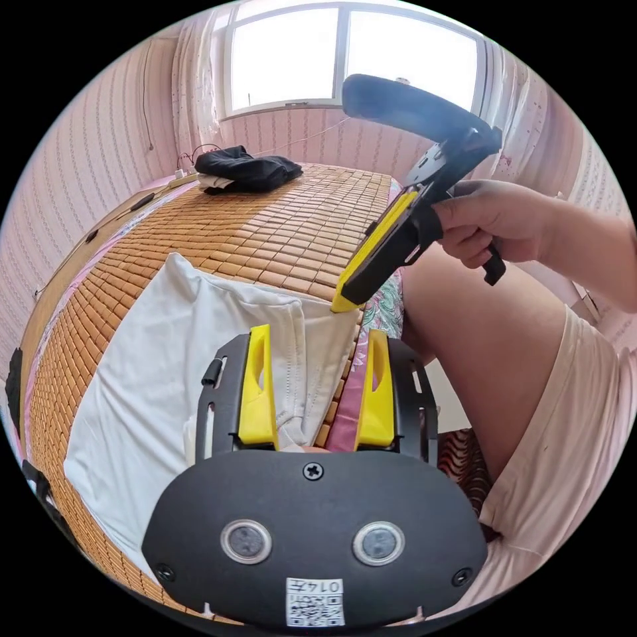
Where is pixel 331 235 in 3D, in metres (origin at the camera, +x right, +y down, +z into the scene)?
(0.022, -0.183, 0.364)

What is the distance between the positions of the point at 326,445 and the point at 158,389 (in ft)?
0.711

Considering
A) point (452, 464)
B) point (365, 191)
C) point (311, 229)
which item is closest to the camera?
point (452, 464)

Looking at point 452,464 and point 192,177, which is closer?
point 452,464

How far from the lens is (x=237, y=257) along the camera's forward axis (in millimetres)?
318

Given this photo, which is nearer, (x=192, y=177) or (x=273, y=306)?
(x=273, y=306)

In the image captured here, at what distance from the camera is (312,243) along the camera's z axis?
0.345m

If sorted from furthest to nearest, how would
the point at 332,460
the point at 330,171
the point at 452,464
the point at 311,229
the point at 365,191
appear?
the point at 330,171
the point at 365,191
the point at 311,229
the point at 452,464
the point at 332,460

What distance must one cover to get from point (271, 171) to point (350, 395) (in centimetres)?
65.6

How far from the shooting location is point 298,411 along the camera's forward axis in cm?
17.8

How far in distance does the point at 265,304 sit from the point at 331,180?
66.7cm

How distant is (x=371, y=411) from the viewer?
70 mm

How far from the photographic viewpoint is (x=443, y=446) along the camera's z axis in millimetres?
256

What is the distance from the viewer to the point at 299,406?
7.11 inches

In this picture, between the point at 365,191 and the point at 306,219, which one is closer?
the point at 306,219

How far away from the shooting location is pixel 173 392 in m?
0.177

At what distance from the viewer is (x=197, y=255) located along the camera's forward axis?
1.067 feet

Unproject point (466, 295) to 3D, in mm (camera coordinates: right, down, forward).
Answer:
(195, -38, 203)

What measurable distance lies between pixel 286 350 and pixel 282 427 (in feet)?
0.275

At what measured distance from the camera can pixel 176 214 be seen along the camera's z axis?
46.0 centimetres

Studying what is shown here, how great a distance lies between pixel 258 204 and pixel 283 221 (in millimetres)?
150

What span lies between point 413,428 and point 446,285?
24.7 centimetres

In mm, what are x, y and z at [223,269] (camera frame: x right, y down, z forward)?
(-172, -97, 299)
